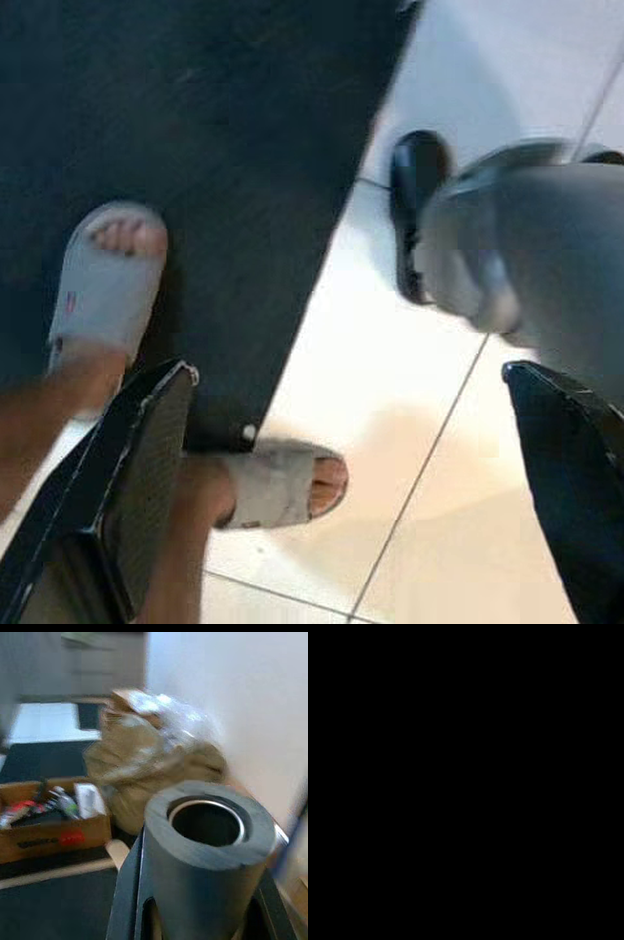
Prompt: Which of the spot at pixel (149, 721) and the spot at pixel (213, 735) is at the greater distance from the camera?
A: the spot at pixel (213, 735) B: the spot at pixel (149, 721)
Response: B

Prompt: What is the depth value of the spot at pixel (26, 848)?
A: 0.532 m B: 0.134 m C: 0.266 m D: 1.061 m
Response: D

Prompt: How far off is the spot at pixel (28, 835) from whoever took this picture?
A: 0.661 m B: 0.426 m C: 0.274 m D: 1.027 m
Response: D

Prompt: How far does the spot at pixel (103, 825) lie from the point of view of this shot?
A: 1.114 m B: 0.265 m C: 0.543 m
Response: A

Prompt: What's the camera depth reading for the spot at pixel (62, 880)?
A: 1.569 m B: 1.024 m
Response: B

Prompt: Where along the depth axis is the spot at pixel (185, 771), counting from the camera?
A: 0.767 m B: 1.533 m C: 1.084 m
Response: C

